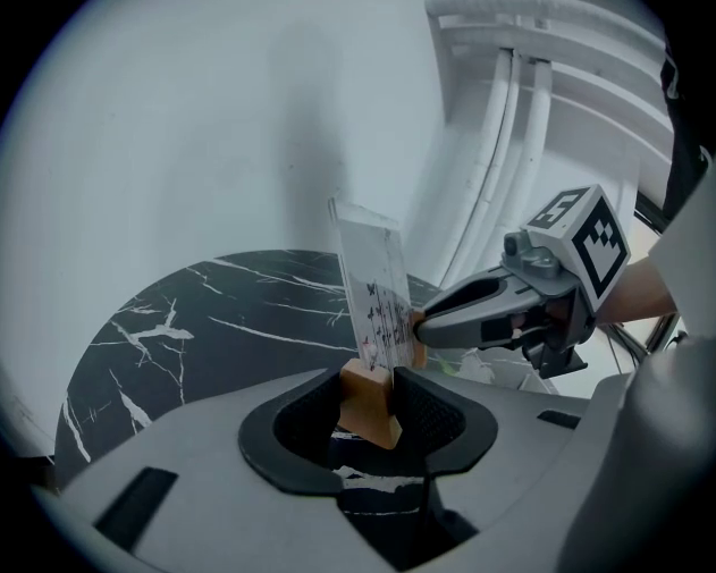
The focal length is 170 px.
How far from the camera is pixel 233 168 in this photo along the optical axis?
27.5cm

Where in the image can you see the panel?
[376, 286]

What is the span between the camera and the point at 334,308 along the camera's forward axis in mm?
287

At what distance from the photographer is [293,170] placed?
0.371m

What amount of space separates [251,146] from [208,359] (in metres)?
0.412

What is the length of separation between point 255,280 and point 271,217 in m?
0.198

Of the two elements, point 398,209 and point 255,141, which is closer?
point 255,141

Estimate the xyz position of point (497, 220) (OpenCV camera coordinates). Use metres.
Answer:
(0.544, -0.258, 0.533)

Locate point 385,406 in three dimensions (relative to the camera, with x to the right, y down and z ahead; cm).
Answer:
(1.4, 6.5, 8.1)

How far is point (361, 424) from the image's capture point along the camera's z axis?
91 millimetres

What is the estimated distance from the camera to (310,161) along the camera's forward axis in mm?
388

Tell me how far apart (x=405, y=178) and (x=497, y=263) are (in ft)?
1.752

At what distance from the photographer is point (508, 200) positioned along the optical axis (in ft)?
1.574

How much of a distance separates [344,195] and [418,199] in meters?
0.497

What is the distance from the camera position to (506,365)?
9.63 inches

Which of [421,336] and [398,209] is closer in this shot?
[421,336]

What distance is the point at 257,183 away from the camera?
32.7 cm

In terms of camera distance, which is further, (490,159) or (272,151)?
(490,159)
